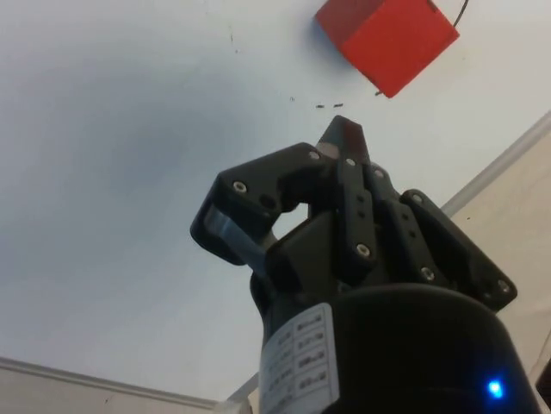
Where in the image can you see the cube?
(387, 36)

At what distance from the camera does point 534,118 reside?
407 mm

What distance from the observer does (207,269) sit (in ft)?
1.493

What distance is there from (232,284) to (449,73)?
0.824 ft

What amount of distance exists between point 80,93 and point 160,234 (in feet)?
0.431

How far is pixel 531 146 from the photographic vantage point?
1.379ft

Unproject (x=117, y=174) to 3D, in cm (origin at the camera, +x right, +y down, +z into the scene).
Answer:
(-11.3, -2.9, 37.1)

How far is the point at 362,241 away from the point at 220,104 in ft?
0.727

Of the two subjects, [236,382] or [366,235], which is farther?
[236,382]

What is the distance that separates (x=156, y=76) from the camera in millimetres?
328

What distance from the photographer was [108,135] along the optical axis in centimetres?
35.0

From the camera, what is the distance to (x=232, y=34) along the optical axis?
318 mm

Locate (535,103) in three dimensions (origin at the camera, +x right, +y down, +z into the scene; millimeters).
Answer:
(193, -85, 396)

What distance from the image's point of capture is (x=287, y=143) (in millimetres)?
380

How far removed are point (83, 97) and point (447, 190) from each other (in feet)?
0.956

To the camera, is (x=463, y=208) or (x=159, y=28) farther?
(x=463, y=208)

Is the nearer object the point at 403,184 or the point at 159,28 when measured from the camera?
the point at 159,28

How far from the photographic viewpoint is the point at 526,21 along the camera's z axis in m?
0.345
